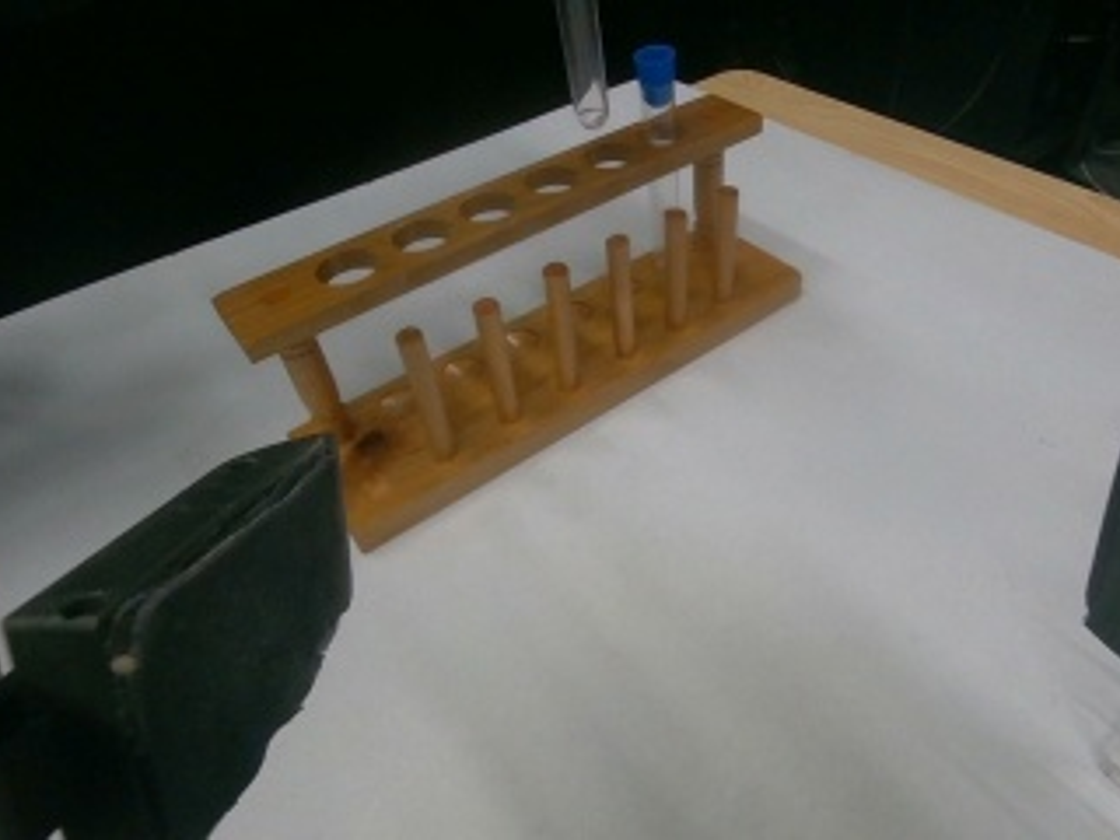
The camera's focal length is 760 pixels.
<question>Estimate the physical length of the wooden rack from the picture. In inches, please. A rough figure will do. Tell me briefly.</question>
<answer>Lengthwise, the wooden rack comes in at around 8 inches.</answer>
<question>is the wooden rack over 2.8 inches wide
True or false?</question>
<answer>True</answer>
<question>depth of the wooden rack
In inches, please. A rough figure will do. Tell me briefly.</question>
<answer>The distance between the lens and the wooden rack is 13 inches.</answer>
